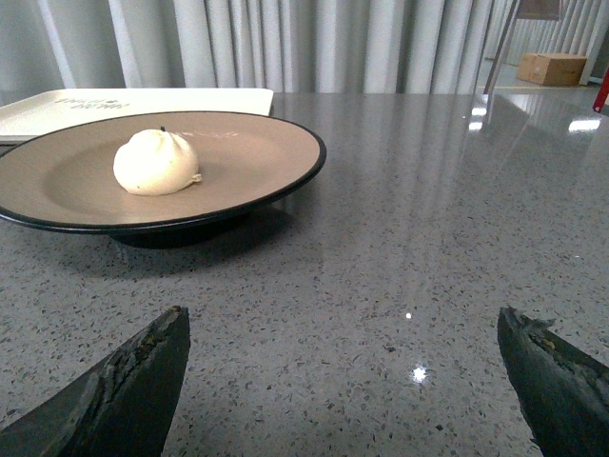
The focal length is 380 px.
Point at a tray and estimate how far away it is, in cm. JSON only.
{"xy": [115, 104], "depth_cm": 59.1}
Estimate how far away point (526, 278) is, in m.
0.225
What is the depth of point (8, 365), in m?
0.170
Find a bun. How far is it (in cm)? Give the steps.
Position in the image: (157, 162)
Opposite edges: (114, 164), (197, 160)
Size in pixels = sqrt((197 - 114)^2 + (164 - 160)^2) = 83 px
Physical size: about 5.5 cm
Distance from the camera = focal length * physical size / size in pixels = 380 * 5.5 / 83 = 25.2 cm
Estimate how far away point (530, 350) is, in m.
0.086
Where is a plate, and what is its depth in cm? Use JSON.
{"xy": [267, 153], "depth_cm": 31.5}
